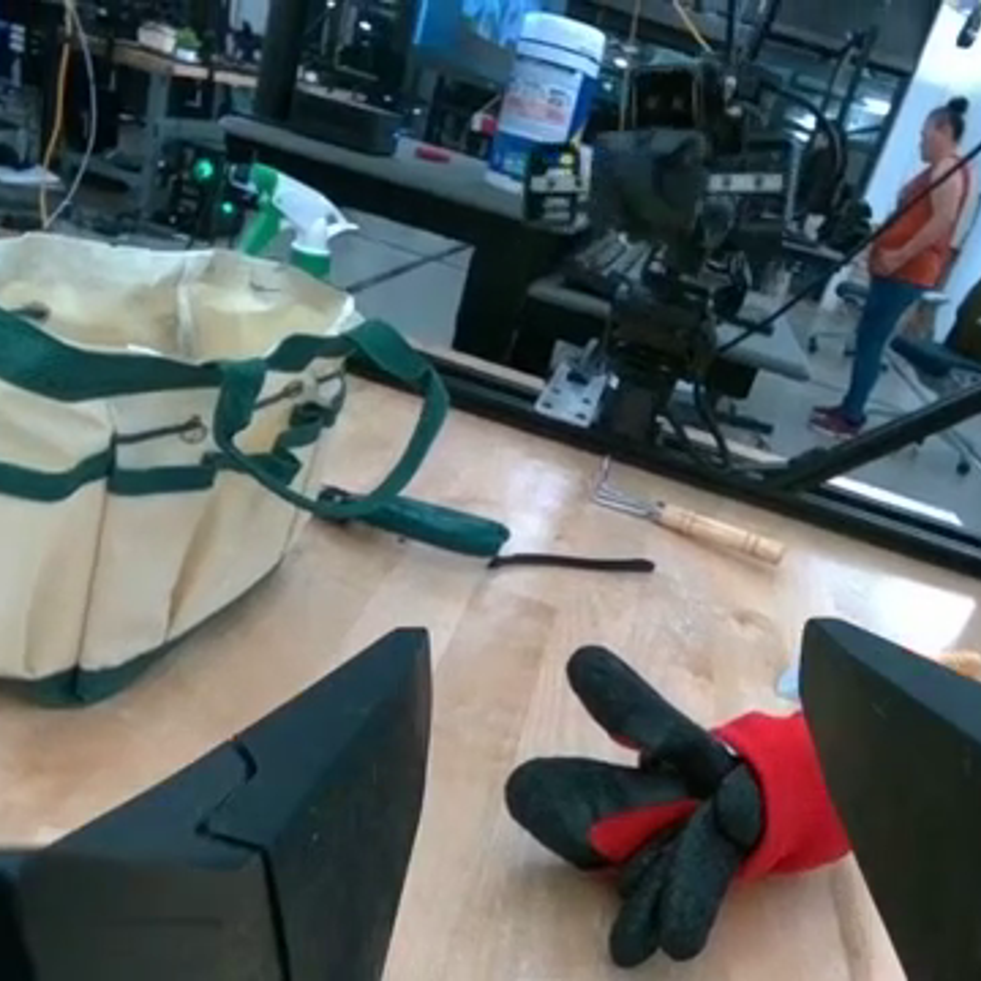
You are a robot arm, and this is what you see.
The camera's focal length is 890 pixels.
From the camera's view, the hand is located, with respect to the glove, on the left.
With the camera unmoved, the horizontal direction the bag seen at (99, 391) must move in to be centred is right.
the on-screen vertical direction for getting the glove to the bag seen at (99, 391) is up
